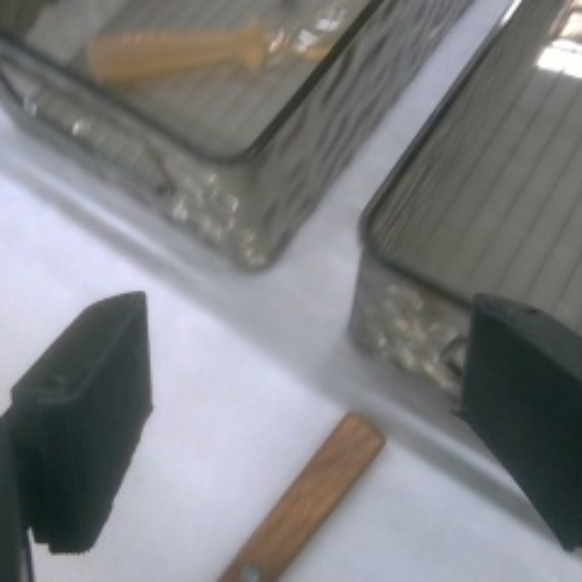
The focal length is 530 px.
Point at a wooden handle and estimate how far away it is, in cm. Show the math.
Pixel: (347, 454)
Endpoints: (284, 493), (322, 523)
Size in pixels = √((322 − 284)² + (523 − 493)²) = 48 px
True size ≈ 1.5 cm
Depth = focal length × true size / size in pixels = 530 × 1.5 / 48 = 16.6 cm
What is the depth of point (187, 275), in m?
0.214
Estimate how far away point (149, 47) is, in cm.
24.1
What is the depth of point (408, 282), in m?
0.125
